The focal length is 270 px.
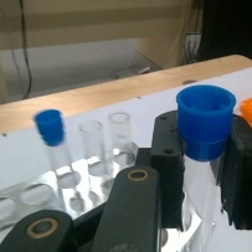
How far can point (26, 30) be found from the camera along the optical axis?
1453mm

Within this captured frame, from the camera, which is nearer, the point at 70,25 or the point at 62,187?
the point at 62,187

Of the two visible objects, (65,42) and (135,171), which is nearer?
(135,171)

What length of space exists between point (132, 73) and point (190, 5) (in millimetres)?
625

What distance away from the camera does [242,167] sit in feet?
0.244

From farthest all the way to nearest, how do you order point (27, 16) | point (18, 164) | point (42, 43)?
point (42, 43) > point (27, 16) > point (18, 164)

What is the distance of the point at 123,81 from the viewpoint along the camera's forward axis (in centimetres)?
53.7

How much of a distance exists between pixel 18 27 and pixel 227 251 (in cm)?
146.4

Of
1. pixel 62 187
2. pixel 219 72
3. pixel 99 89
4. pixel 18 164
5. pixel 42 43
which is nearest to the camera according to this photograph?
pixel 62 187

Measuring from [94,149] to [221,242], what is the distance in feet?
0.492

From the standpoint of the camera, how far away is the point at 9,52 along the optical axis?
1.478m

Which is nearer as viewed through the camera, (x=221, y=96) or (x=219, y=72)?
(x=221, y=96)

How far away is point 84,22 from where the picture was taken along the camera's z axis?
5.181 ft

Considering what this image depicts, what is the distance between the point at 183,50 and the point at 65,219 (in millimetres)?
2027

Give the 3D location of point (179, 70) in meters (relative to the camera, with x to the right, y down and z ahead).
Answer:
(0.120, -0.125, 0.593)

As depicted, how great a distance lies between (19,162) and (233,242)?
0.243 metres

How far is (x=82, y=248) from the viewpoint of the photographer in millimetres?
66

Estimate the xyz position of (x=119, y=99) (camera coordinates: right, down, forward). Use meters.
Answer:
(-0.009, -0.045, 0.478)

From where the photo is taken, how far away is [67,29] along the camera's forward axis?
1.556 metres

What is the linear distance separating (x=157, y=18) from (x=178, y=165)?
1847 mm

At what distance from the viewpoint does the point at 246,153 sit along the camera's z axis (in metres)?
0.074

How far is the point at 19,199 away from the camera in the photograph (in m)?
0.277

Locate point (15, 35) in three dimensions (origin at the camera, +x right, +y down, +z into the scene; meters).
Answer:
(-0.535, -0.447, 1.439)
